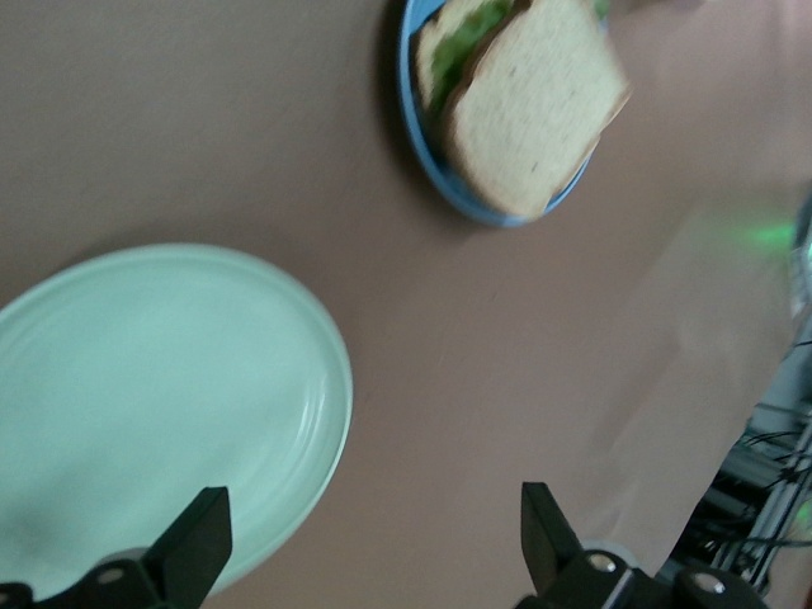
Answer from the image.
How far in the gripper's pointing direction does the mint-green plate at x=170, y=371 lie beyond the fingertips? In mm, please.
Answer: 104 mm.
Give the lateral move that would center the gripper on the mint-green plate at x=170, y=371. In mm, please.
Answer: Left: 120 mm.
